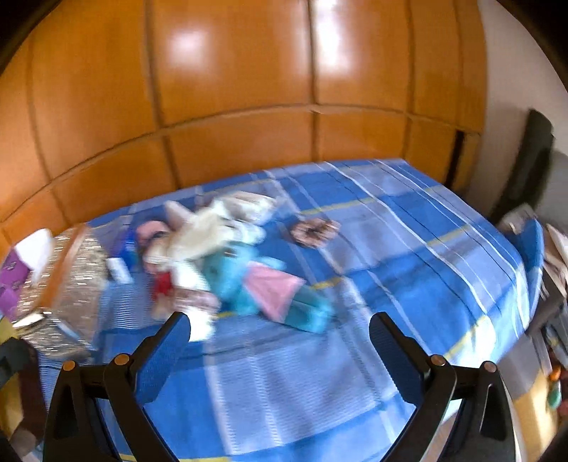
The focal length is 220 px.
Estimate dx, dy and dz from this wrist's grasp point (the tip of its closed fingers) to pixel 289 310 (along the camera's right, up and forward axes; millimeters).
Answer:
(10, -26, 82)

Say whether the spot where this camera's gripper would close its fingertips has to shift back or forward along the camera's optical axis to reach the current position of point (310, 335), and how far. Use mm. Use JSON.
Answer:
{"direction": "forward", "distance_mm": 81}

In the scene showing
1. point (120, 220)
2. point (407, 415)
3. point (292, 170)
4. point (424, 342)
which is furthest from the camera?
point (292, 170)

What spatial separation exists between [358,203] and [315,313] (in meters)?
0.279

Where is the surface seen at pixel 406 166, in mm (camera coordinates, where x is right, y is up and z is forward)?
(409, 264, 580)

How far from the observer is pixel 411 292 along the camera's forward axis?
0.779 feet

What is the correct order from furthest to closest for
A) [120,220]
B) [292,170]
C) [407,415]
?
[292,170] > [120,220] > [407,415]

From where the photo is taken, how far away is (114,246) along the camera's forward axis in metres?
0.257

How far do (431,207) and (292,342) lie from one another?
1.377 ft

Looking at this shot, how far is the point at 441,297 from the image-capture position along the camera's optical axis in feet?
0.736

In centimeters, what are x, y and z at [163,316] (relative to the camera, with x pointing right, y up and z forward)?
(-13.3, -7.8, 21.8)

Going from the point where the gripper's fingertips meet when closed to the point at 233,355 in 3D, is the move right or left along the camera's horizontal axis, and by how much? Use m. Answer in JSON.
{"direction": "left", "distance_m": 0.047}

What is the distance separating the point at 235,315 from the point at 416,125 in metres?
0.858

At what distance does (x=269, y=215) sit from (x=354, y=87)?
0.474m

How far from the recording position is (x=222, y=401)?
0.159 meters

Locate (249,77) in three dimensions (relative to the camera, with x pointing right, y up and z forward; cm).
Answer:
(-7.1, 40.4, 39.7)

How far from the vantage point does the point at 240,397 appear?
0.533 ft

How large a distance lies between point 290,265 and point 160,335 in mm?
222

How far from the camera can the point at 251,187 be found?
473 millimetres

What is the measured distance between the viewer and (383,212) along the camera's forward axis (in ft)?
1.245

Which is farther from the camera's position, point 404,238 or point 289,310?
point 404,238

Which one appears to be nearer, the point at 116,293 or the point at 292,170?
the point at 116,293

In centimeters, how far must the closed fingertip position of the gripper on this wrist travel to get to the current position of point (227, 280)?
10.5

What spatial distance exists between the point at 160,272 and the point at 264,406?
0.642ft

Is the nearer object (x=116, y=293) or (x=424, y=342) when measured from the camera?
(x=424, y=342)

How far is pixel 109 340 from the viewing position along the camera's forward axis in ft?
0.633

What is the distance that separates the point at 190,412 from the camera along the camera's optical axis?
147 millimetres
